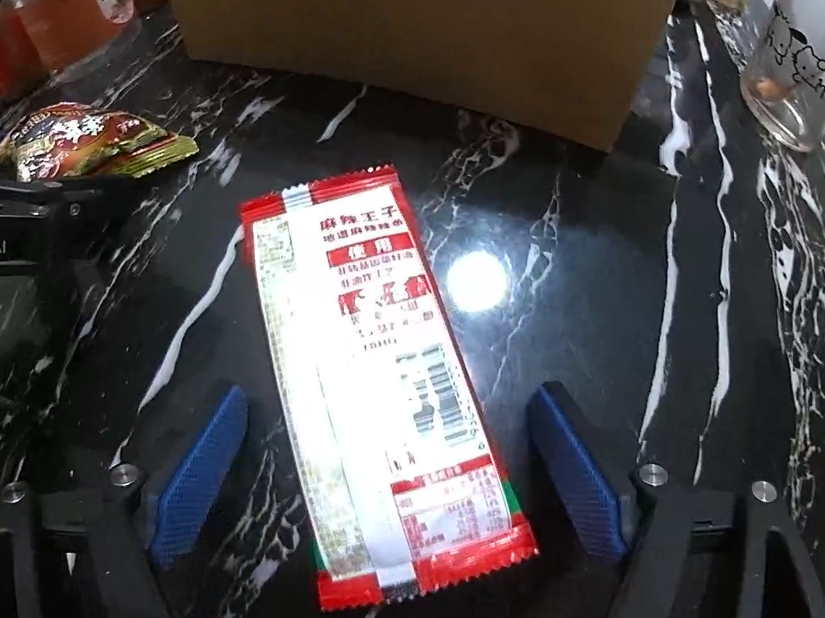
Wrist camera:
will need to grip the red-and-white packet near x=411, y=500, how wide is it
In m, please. My estimate is 0.052 meters.
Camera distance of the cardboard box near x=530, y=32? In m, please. About 0.132 meters from the camera.
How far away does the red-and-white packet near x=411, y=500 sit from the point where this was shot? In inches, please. The depth is 3.9 inches.
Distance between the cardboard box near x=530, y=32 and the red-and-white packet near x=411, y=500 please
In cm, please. I get 15.5 centimeters.
